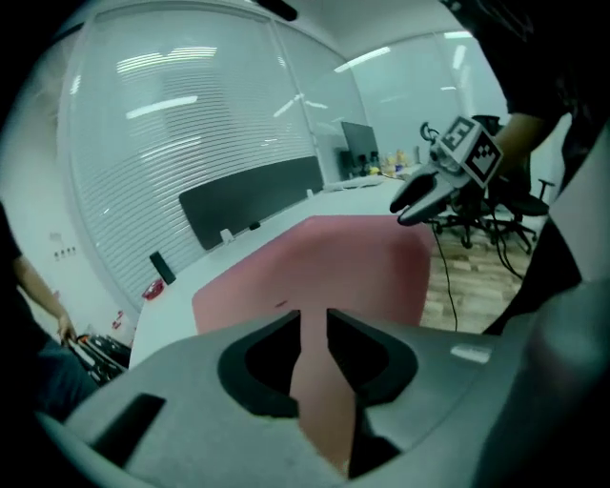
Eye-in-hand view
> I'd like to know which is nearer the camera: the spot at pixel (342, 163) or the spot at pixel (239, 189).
The spot at pixel (239, 189)
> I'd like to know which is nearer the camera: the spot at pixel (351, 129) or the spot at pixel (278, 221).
The spot at pixel (278, 221)
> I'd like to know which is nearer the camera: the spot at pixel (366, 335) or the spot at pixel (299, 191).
The spot at pixel (366, 335)
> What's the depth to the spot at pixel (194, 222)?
44.3cm
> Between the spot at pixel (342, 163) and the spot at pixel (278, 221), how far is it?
88.6cm
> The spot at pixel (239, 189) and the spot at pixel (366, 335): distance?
63.8cm
